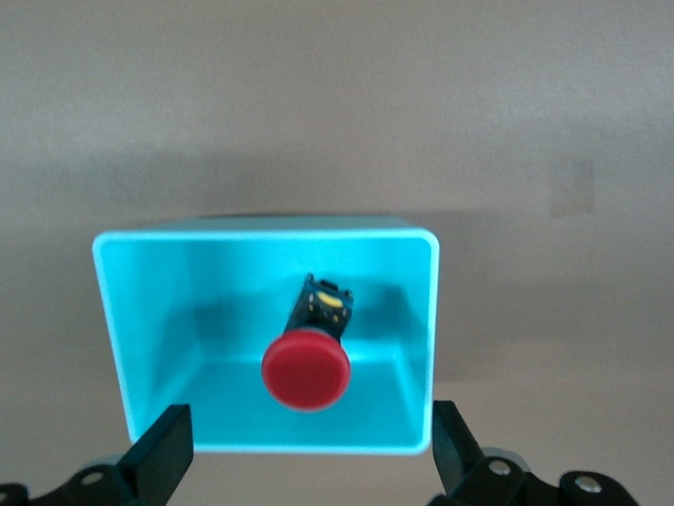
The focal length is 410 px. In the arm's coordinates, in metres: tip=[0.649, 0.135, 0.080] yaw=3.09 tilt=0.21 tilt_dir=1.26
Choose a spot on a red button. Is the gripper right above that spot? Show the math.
Red button: pixel (305, 364)
Where the gripper would land: (317, 394)
Gap right in the image ≈ -0.005 m
Gap up in the image ≈ 0.015 m
Image right, in the arm's axes = (cos(yaw), sin(yaw)) = (cos(3.09), sin(3.09)) = (-0.999, 0.052)
Image up, in the arm's axes = (-sin(yaw), cos(yaw)) = (-0.052, -0.999)
Move = gap right * image right + gap up * image up = -0.005 * (-0.999, 0.052) + 0.015 * (-0.052, -0.999) = (0.004, -0.015) m
Goal = tip + move = (0.649, 0.135) + (0.004, -0.015) = (0.653, 0.120) m
Distance to move = sqrt(0.004^2 + (-0.015)^2) = 0.016 m
Lined up (within 0.02 m)? 0.016 < 0.02, so yes
